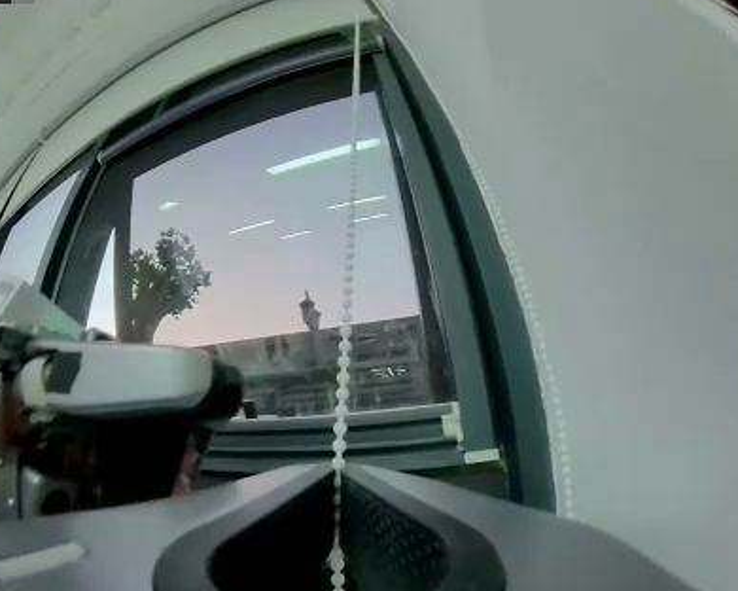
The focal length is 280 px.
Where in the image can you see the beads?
[345,324]

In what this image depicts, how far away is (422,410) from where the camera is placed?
0.274 meters

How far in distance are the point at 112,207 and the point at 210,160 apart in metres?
0.300

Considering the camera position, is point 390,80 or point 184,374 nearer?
point 184,374

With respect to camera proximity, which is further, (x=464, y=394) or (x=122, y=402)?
(x=464, y=394)

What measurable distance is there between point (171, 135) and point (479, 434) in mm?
901

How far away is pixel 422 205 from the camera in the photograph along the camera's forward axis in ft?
1.179

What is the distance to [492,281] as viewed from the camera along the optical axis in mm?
279

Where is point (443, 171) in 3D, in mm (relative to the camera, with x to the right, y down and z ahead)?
(96, -158, 352)

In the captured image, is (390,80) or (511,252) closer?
(511,252)

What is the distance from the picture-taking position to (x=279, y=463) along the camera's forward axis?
10.37 inches

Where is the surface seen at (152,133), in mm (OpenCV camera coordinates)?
(-549, -440, 582)

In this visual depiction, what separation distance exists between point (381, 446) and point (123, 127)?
0.985m

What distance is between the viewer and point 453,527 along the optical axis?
59 millimetres

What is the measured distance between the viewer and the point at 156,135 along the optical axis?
58.8 cm

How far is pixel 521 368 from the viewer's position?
0.242m

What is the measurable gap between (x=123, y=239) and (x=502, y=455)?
80.5 centimetres

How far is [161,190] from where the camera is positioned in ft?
1.859
